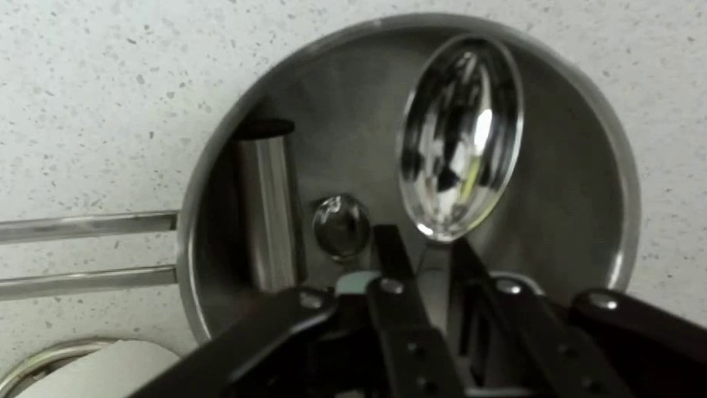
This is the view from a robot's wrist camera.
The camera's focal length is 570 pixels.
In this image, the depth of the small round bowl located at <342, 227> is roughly 30.6 cm.
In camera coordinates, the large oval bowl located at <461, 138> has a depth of 17.3 cm.
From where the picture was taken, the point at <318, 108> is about 29.0 cm away.
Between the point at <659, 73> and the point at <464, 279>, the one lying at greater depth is the point at <659, 73>.
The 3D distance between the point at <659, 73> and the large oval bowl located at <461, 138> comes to 20.1 cm.
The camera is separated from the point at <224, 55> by 27.5 cm.
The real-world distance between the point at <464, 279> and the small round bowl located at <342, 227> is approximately 17.1 cm.
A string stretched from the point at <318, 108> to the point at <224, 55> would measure 5.3 cm.
